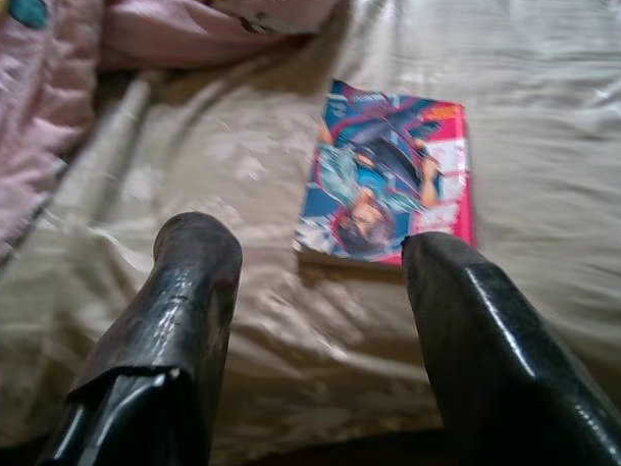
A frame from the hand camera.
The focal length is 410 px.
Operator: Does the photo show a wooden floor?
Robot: no
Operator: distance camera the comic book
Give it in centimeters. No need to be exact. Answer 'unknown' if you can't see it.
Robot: Around 36 cm.
